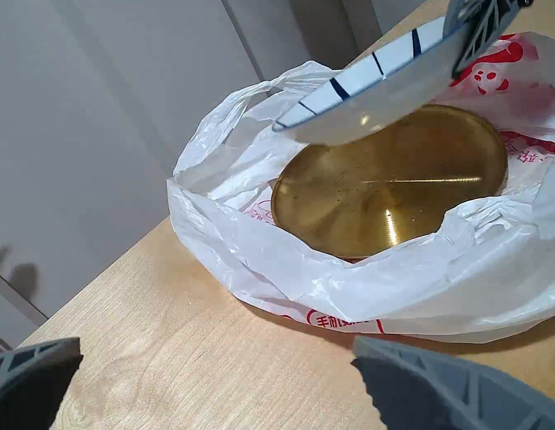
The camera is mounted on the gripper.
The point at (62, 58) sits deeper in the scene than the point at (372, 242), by 98 cm.
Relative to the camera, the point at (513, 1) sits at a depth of 27 cm.
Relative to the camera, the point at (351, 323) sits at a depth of 25 cm.
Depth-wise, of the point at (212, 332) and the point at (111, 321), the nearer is the point at (212, 332).
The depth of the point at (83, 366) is 39 cm.
